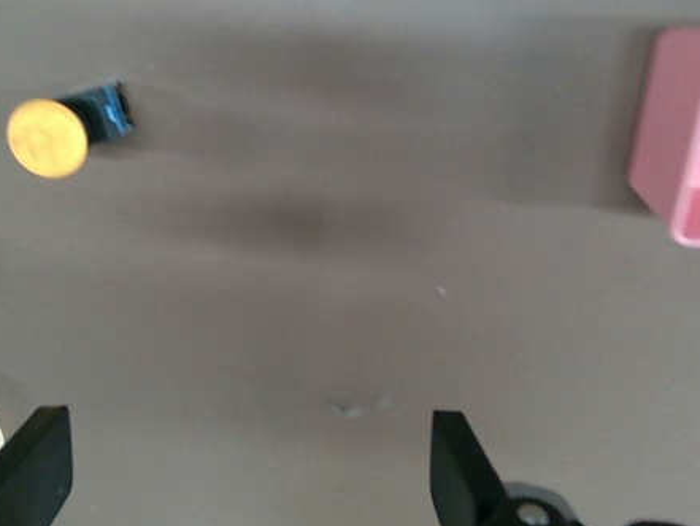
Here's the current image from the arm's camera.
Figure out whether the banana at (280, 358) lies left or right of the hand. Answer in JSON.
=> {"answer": null}
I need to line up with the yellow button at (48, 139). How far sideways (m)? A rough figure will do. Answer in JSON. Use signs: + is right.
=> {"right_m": -0.11}
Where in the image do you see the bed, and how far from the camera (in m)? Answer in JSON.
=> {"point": null, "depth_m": null}
